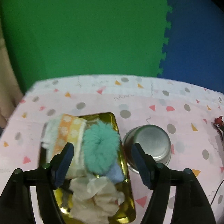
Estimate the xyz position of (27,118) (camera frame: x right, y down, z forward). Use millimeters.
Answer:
(-303, 19, 295)

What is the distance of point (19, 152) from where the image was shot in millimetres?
207

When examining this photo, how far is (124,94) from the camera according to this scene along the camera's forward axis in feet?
1.181

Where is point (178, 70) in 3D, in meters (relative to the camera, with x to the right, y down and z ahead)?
(0.315, -0.196, 0.399)

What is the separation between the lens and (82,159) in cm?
16.3

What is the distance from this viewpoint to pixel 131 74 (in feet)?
1.454

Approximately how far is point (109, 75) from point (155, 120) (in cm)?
27.2

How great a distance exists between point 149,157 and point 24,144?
1.091ft

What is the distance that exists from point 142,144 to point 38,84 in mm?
539

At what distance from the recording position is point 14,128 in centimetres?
26.2

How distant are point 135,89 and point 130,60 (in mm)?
132

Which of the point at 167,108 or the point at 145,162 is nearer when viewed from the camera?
the point at 145,162

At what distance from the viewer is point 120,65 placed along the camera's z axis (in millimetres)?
418

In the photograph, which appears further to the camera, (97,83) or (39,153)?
(97,83)

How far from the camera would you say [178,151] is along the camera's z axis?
0.726 feet

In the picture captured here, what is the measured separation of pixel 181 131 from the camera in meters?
0.260

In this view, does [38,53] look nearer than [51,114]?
No
